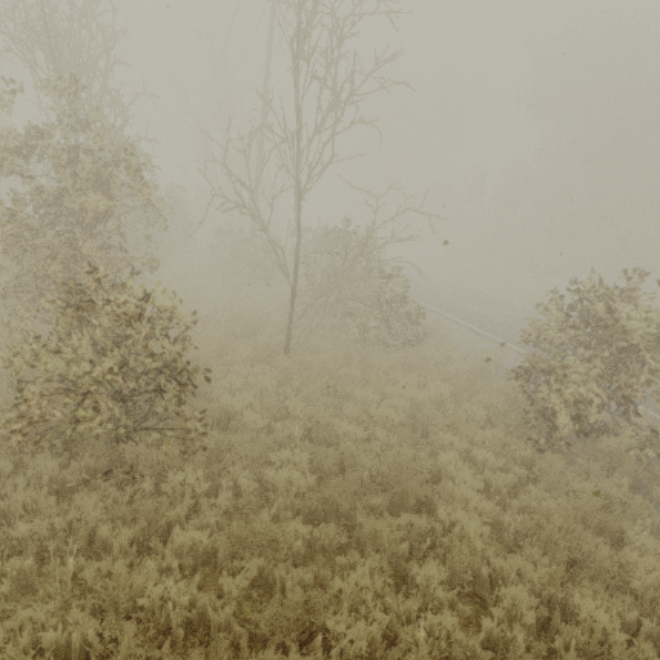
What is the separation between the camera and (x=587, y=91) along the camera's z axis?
33.0 meters

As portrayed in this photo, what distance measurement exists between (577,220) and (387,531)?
31560mm

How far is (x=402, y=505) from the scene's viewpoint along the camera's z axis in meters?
6.63

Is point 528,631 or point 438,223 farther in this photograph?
point 438,223

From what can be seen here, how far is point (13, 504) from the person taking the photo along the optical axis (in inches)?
198

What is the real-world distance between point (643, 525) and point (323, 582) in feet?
16.1

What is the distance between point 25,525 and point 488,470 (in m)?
6.62

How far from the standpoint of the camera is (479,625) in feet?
17.1

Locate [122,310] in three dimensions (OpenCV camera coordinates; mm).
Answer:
(-2598, -234, 5901)

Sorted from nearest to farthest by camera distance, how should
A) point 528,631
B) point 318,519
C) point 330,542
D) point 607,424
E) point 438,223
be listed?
point 528,631, point 330,542, point 318,519, point 607,424, point 438,223

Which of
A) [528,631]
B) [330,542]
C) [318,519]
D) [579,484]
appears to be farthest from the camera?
[579,484]

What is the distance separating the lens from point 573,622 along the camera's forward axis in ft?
16.5

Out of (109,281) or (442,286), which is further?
(442,286)

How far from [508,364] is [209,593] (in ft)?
41.4

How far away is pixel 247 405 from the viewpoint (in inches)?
347

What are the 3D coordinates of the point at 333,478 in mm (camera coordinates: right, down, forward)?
(26, 1995, 6562)

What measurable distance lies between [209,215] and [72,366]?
111 ft

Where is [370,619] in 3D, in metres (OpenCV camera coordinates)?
(0.36, 2.71, 4.56)

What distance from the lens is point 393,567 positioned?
5.78m

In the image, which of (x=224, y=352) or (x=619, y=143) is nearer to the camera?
(x=224, y=352)

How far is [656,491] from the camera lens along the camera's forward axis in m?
8.21
